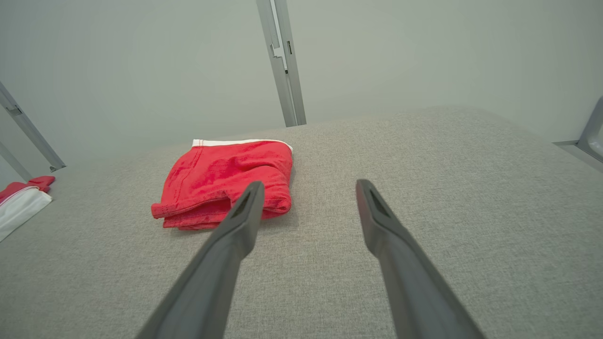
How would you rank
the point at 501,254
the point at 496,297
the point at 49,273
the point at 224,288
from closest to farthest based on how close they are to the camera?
the point at 224,288, the point at 496,297, the point at 501,254, the point at 49,273

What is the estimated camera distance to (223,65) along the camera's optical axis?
0.716 metres

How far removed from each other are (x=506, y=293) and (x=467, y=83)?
0.733m

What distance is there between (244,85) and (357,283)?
2.287 feet

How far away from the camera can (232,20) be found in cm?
65.0

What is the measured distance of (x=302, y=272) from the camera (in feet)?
0.701

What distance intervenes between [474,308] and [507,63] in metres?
0.806

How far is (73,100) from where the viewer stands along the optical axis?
31.65 inches

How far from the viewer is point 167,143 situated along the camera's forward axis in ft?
2.889

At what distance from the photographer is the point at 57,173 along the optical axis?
536 millimetres

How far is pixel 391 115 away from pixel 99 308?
52.2 centimetres

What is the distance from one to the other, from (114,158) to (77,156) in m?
0.668

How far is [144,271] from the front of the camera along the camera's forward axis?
240mm

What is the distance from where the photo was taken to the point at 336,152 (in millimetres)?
365

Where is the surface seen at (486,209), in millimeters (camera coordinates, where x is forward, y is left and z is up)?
(237, -193, -43)

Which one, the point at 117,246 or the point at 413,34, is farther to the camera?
the point at 413,34

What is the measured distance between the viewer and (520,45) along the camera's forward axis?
0.637 meters

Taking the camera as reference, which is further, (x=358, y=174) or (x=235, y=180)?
(x=358, y=174)

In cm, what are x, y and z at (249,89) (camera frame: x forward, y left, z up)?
(75.3, 16.6, 25.6)

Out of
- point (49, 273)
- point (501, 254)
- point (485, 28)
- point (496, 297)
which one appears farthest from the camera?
point (485, 28)

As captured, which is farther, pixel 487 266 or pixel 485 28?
pixel 485 28

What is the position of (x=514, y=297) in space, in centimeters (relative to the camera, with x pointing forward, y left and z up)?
(17.3, -16.6, -10.0)

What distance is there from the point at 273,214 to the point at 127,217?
0.222m
